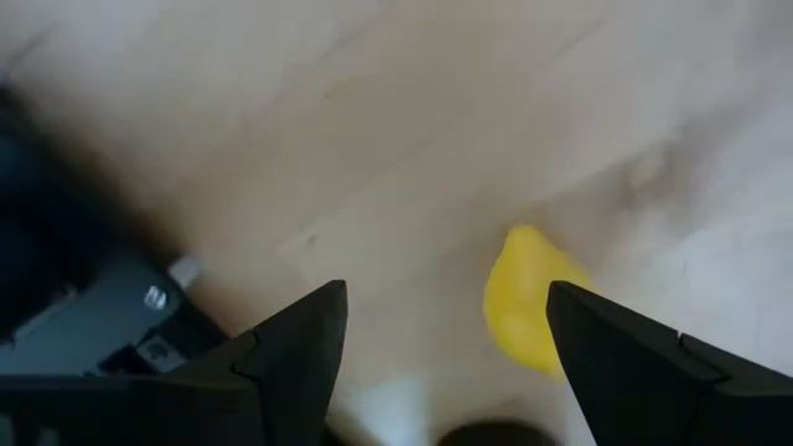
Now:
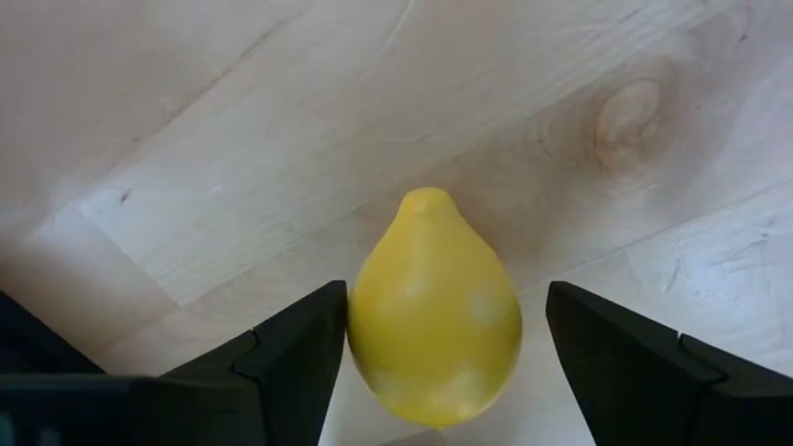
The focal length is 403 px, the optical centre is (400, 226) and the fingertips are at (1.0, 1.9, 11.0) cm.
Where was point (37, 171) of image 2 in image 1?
[251, 227]
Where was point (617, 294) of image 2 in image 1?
[647, 284]
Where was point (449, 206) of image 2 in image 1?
[538, 236]
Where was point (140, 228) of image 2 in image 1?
[318, 260]
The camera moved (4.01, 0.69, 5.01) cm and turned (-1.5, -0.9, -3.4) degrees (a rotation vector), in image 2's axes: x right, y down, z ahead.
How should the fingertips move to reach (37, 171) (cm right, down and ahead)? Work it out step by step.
In image 1: (251, 227)
Lens distortion: small
Corrected for the turn = (251, 227) rotated by (1.5, 0.9, 3.4) degrees = (259, 208)
Parallax in x = 259 − 37 = 222 px
Pixels from centre = 259 − 400 = -141 px
Depth = (focal length × move right − pixels from centre × move ahead) / parallax = (403 × 4.01 − (-141) × 5.01) / 222 = (1616.03 − (-706.41)) / 222 = 2322.44 / 222 = 10.5 cm
Right of the camera ≈ -9.6 cm
Down from the camera ≈ -1.5 cm
Offset = (right, down, depth) − fingertips = (-9.6, -1.5, 10.5) − (1.0, 1.9, 11.0) = (-10.6, -3.4, -0.5) cm
Between the fingers? no
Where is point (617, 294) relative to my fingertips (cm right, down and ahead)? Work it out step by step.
In image 1: (647, 284)
Lens distortion: small, but the shift is too small to rely on once the turn is undone
Depth by eye ≈ 10.6 cm
Right of the camera = (x − centre x) × depth / focal length = (617 − 400) × 10.6 / 403 = 5.7 cm
Down from the camera = (y − centre y) × depth / focal length = (294 − 226) × 10.6 / 403 = 1.8 cm
Offset = (right, down, depth) − fingertips = (5.7, 1.8, 10.6) − (1.0, 1.9, 11.0) = (4.7, -0.1, -0.4) cm
Between the fingers? maybe
